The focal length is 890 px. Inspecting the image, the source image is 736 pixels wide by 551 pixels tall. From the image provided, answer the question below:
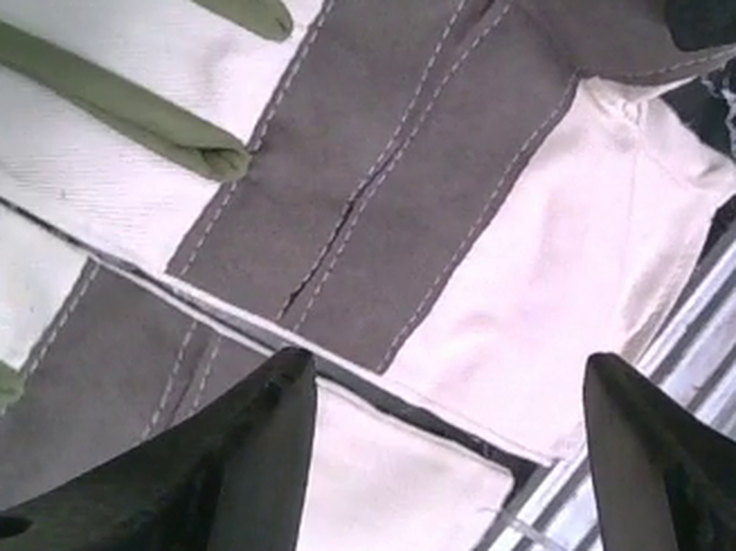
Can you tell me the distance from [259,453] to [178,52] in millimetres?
132

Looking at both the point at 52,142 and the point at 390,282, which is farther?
the point at 390,282

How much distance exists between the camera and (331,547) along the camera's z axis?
0.274 m

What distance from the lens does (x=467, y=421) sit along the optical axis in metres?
0.292

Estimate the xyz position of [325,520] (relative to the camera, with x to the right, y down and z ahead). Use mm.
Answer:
(-12, 74, 269)

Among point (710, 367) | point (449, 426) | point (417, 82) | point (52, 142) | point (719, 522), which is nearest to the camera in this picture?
point (719, 522)

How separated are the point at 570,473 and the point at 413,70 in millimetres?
170

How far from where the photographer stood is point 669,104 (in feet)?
0.955

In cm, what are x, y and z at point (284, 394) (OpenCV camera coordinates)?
(-1.1, 1.6, 12.3)

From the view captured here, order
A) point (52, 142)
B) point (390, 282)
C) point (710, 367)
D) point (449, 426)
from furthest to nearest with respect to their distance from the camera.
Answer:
1. point (710, 367)
2. point (449, 426)
3. point (390, 282)
4. point (52, 142)

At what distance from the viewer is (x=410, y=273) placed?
0.861 ft

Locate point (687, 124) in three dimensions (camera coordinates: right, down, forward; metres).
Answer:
(0.112, -0.053, 0.298)

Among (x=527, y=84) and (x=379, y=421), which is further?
(x=379, y=421)

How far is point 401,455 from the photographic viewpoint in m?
0.279

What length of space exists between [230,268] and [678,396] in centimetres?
19.9

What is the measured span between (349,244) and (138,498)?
0.549 ft

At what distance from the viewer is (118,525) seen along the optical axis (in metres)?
0.077

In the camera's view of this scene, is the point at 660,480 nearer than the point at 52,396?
Yes

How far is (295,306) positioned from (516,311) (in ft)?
0.251

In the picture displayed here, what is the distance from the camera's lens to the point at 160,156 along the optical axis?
216 mm

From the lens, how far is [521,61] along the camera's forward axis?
0.245 meters

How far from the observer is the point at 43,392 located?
0.704 feet
